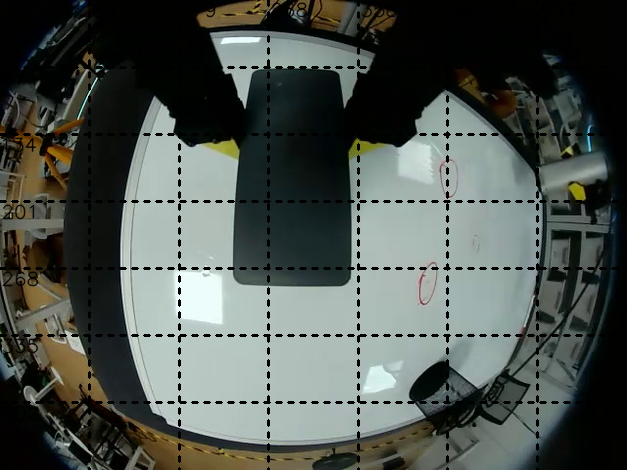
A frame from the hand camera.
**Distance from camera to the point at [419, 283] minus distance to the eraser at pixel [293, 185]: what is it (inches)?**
4.7

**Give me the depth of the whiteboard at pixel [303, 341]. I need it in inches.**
7.5

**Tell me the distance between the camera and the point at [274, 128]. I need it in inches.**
3.3

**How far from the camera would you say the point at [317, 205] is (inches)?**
3.3

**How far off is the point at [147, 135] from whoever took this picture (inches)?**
6.3

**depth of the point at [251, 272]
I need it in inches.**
3.2

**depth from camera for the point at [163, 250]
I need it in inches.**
6.6

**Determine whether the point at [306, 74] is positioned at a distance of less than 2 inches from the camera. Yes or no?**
No.

